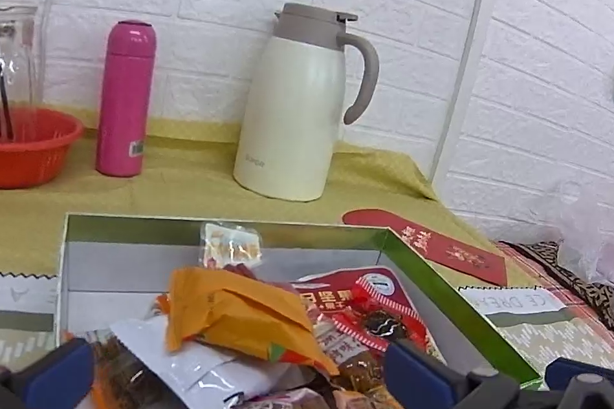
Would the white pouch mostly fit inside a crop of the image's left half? Yes
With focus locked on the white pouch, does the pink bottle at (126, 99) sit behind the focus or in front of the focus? Behind the focus
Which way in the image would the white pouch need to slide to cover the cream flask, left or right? Right
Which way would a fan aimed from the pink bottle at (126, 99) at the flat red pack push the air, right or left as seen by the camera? Right
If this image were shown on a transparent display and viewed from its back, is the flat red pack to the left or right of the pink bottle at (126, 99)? Left
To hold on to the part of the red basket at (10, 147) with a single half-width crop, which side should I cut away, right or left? Right
